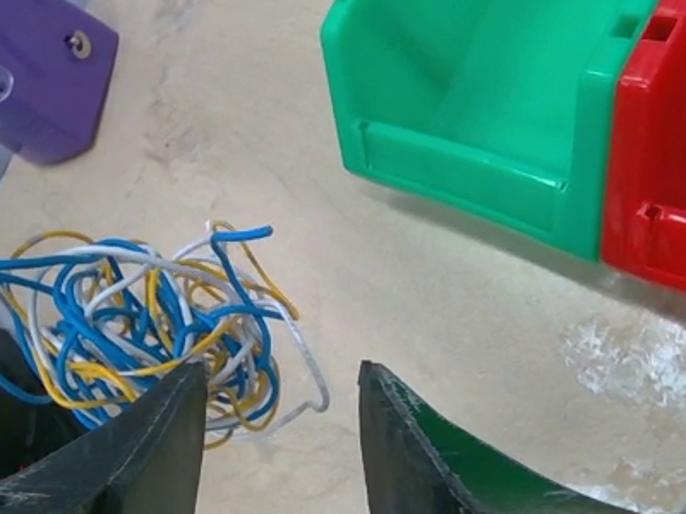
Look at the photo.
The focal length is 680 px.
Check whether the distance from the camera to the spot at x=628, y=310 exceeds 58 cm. no
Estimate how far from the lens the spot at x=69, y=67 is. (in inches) 19.2 in
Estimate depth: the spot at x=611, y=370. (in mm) 246 mm
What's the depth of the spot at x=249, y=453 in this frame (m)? 0.329 m
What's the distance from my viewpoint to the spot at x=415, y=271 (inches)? 12.0 in
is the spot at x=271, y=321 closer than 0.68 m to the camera yes
